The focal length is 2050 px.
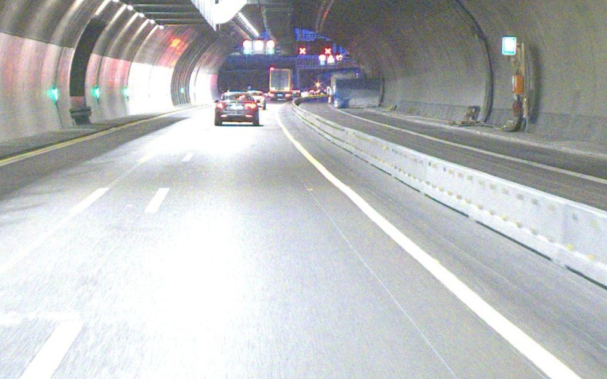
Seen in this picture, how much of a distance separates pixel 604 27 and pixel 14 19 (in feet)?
55.9

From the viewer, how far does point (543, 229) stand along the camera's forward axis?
19829mm

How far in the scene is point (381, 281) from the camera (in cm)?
1636

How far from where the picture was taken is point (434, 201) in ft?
91.7

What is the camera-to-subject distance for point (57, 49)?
216ft

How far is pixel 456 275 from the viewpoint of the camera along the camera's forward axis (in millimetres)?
17022

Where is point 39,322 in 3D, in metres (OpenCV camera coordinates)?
(-1.71, 0.86, 13.31)

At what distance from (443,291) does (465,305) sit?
97cm

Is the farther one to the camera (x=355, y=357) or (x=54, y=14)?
(x=54, y=14)

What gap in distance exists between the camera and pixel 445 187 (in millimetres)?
28904

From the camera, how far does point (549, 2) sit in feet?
216

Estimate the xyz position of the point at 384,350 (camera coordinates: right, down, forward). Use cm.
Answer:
(48, 95, 1222)

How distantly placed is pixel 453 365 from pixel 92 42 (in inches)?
2620

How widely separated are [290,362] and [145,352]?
2.95ft

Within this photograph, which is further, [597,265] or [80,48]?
[80,48]

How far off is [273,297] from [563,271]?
352 centimetres

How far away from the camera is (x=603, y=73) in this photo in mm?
60448

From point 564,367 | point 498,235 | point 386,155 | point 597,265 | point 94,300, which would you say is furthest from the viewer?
point 386,155

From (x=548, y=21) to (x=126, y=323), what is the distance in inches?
2221

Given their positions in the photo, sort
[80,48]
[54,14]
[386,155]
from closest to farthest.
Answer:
[386,155]
[54,14]
[80,48]

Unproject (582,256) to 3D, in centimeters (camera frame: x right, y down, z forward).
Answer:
(232, 55, 1710)

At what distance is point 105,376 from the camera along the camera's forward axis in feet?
35.9
